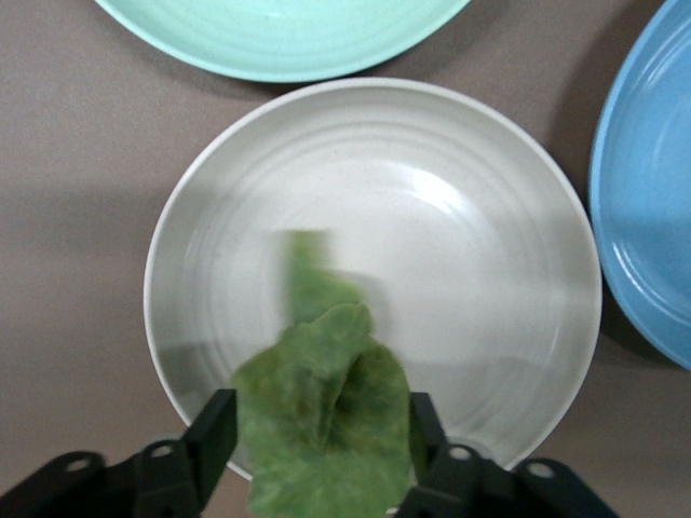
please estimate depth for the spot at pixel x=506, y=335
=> 193 mm or so.
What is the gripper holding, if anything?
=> The gripper is holding what looks like green leafy lettuce.
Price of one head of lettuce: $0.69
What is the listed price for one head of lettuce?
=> $0.69
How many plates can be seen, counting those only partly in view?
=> There are three plates in view.
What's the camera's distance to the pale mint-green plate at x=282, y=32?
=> Depth: 168 mm.
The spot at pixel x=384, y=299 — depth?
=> 196 mm.
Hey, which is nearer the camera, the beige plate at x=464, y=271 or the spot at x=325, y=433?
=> The spot at x=325, y=433 is closer to the camera.
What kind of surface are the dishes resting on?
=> They are resting on a plain, flat grayish-brown surface.
